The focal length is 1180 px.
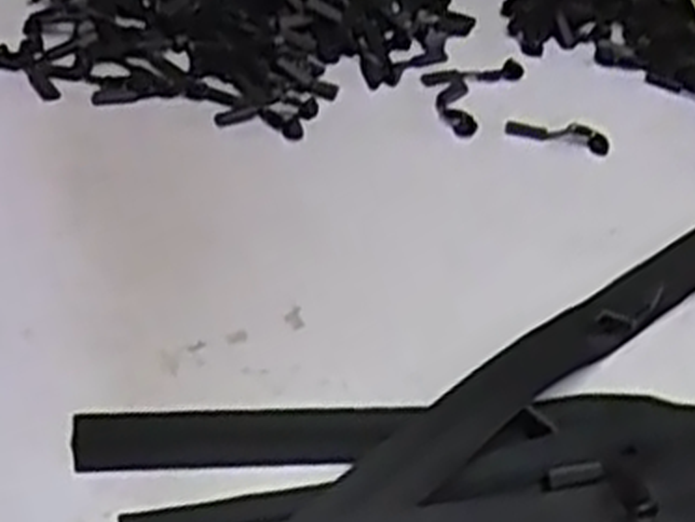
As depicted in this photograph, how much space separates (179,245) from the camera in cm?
56.5

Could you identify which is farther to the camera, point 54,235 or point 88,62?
point 88,62

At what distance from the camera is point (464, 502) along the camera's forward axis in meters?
0.474

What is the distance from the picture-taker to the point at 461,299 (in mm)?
564

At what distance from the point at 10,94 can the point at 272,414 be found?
0.840 feet

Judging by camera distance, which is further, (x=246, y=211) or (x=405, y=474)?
(x=246, y=211)

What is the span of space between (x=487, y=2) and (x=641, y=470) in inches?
15.45

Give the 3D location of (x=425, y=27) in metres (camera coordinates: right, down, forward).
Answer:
(0.048, -0.145, 0.748)

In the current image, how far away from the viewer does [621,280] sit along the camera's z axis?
59.7 cm

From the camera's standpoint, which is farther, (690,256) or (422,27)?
(422,27)

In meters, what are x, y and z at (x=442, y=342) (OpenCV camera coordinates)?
(0.043, 0.037, 0.536)

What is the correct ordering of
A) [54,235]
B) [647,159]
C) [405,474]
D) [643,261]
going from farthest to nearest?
1. [647,159]
2. [643,261]
3. [54,235]
4. [405,474]

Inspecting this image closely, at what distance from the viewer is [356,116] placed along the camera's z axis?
678 mm

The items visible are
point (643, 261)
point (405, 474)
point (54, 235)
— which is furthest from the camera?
point (643, 261)

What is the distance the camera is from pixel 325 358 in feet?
1.732

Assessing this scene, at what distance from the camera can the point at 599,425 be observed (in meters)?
0.511

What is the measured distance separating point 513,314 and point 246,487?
0.163 meters

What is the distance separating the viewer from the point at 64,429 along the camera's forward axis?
469 millimetres

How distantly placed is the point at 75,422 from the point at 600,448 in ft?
0.718

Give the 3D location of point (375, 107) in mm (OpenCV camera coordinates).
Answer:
(16, -88, 687)

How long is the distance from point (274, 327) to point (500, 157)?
0.650 ft

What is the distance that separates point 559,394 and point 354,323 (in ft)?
0.318

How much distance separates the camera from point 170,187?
59.9 centimetres
